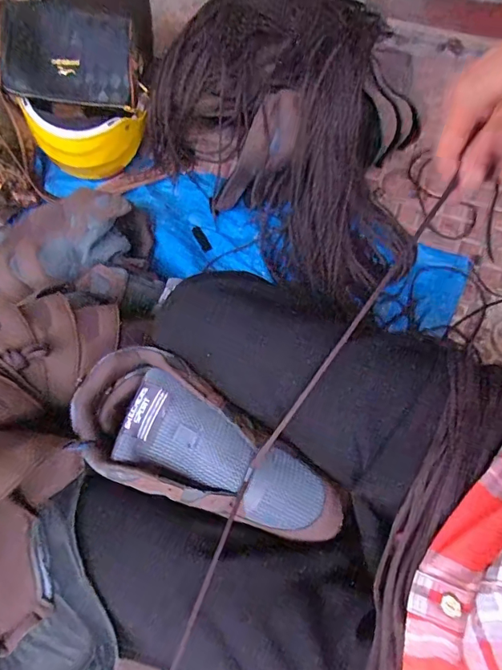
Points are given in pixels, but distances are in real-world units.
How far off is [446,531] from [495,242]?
2.380ft

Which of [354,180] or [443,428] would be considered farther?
[354,180]

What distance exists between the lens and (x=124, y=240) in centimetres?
78.1

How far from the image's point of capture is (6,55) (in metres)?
0.74

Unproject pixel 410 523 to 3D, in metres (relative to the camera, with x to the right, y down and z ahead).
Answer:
(0.120, 0.143, 0.342)

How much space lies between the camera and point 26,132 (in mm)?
804

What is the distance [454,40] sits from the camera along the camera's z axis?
0.99m

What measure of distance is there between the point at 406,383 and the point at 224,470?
0.527 ft

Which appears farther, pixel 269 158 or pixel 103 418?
pixel 269 158

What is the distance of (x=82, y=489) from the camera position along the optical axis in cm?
35.8

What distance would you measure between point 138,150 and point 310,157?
1.101 ft

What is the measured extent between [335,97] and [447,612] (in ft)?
2.36

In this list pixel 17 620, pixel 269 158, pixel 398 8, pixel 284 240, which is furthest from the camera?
pixel 398 8

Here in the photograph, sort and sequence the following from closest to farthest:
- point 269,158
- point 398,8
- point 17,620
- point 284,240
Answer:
point 17,620 < point 269,158 < point 284,240 < point 398,8

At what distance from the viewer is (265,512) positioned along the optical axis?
361 mm

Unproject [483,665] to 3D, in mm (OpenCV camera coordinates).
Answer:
(128, 182, 247)

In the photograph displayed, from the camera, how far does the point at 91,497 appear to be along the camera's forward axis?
1.168ft

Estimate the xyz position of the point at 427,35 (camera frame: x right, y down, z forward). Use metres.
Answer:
(0.377, -0.637, 0.990)

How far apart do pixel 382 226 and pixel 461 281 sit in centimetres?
17.4

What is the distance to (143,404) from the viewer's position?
351 millimetres

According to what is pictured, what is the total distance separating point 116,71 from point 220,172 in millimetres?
247

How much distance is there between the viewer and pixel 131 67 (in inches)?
30.93

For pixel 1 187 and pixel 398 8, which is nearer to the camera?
pixel 1 187
